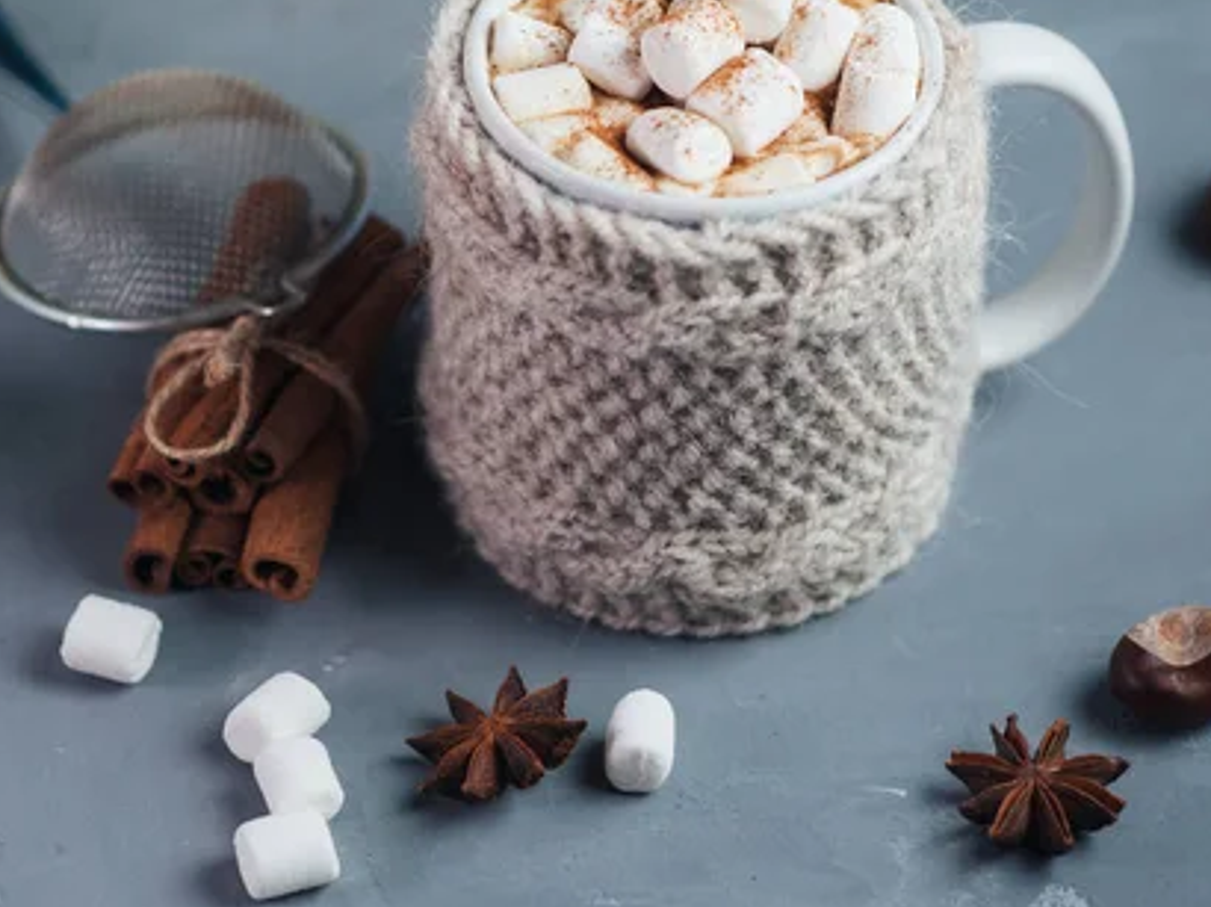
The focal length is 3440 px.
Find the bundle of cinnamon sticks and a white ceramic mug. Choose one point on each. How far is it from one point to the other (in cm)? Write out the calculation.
Bundle of cinnamon sticks: at (273, 450), depth ≈ 60.8 cm
White ceramic mug: at (996, 66), depth ≈ 58.1 cm
Offset across the image ≈ 14.0 cm
Depth offset = 60.8 − 58.1 = 2.7 cm
Distance = √(offset across the image² + depth offset²) = √(14.0² + 2.7²) = 14.3 cm
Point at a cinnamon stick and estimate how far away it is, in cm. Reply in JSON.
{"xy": [296, 329], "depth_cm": 63.2}
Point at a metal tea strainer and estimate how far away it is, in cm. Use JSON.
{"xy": [140, 175], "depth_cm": 65.9}
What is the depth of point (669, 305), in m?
0.55
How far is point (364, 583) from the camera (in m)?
0.61
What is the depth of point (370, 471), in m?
0.64
